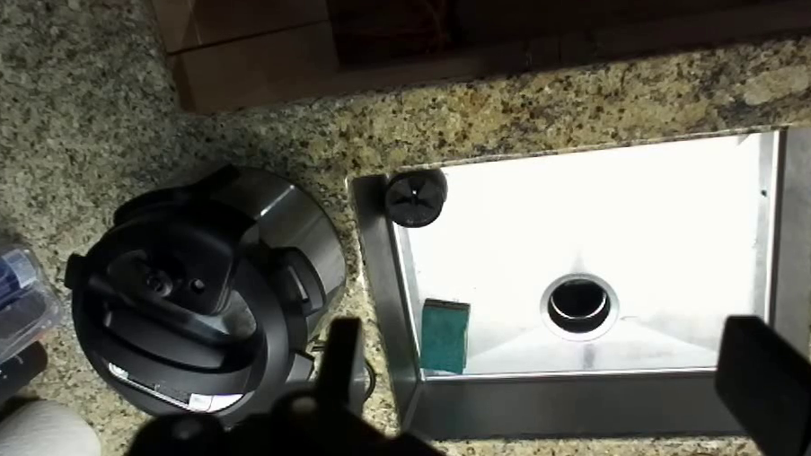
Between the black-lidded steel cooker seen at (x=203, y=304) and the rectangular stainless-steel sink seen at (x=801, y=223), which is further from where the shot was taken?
the rectangular stainless-steel sink
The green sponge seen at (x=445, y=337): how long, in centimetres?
about 11.3 cm
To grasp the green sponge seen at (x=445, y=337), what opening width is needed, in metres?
about 0.073 m
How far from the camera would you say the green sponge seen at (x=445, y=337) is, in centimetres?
about 102.2 cm
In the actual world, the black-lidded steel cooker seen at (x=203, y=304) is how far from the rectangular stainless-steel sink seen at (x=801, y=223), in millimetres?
about 683 mm
